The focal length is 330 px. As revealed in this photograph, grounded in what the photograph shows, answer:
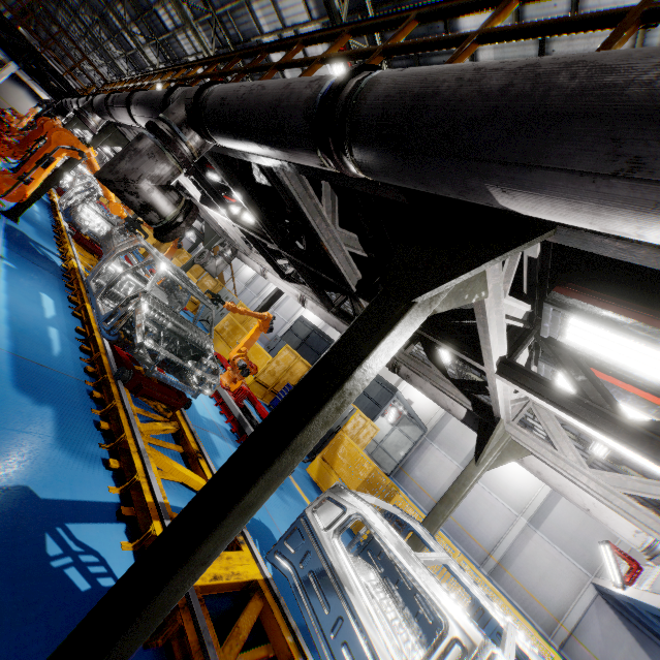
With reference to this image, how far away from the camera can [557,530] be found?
65.5ft

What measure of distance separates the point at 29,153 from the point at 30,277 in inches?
231

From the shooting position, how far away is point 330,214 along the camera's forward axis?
3633mm

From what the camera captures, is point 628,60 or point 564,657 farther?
point 564,657

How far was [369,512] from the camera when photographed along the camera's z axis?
229 centimetres

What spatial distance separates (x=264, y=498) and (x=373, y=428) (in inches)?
386

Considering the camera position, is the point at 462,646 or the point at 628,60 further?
the point at 462,646

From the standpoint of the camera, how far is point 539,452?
4330mm

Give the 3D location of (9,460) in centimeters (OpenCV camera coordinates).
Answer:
(-271, 110, 280)

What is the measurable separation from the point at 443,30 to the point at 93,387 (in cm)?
927

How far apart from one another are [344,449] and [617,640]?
2048 centimetres

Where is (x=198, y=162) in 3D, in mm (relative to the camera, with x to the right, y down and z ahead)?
(-2455, -3132, 6187)

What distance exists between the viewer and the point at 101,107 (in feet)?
22.2

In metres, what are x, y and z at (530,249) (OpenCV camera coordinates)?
(1.47, -0.59, 2.42)

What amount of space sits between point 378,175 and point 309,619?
2581 millimetres

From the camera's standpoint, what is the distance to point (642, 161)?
2.81 feet

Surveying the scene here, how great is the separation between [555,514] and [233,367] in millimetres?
22741

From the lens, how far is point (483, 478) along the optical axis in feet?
75.2

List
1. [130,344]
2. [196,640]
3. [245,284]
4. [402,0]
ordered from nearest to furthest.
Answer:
[196,640], [130,344], [402,0], [245,284]

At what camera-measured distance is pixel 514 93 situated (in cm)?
106

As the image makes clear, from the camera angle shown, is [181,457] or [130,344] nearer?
[181,457]

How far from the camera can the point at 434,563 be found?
8.42ft

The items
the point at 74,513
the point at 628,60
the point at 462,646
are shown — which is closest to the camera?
the point at 628,60
